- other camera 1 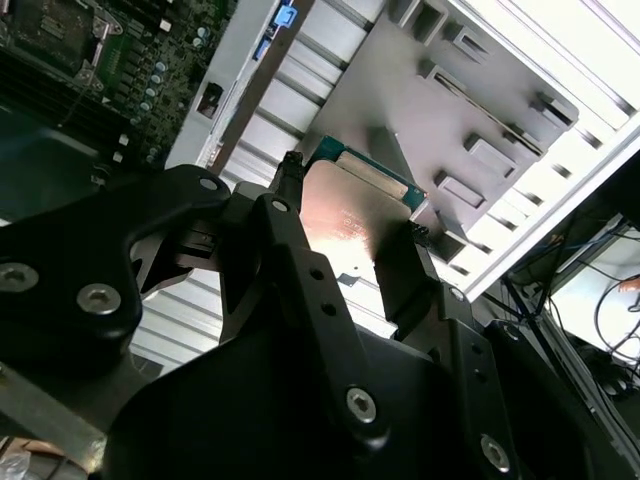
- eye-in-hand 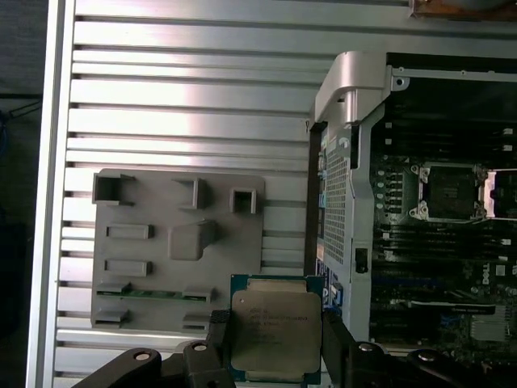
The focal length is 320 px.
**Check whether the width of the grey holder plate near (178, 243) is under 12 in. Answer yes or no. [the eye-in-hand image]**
Yes

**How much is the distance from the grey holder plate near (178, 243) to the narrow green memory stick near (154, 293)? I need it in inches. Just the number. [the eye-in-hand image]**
6.6

